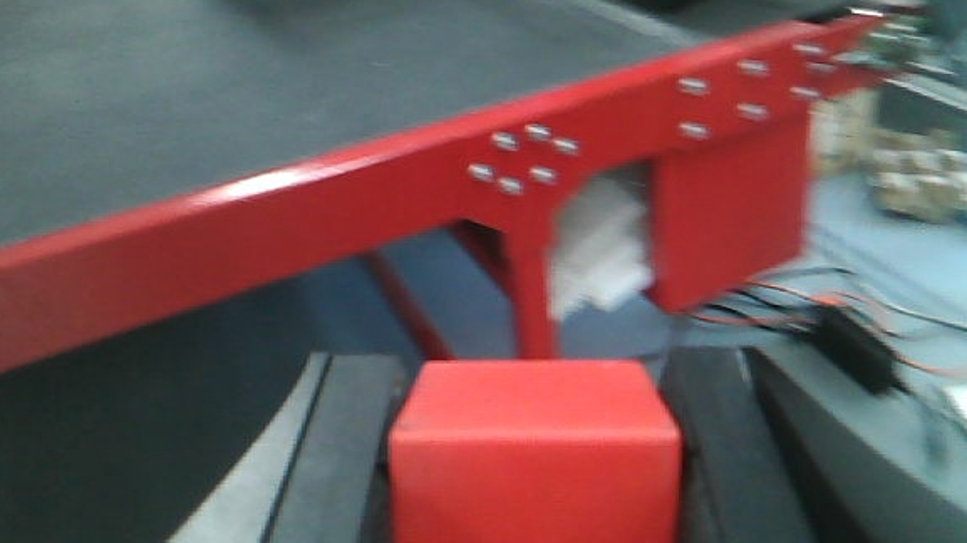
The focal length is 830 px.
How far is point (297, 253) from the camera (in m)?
0.796
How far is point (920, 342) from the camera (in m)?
1.629
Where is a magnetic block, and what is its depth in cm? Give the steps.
Location: (533, 485)
Edges: (391, 485), (679, 485)
Span in pixels = 679 - 391 = 288 px
Real span ≈ 3.3 cm
Depth = focal length · real span / span in pixels = 830 · 3.3 / 288 = 9.5 cm
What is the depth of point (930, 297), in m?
1.747
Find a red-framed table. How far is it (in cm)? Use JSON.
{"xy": [325, 200], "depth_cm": 78.8}
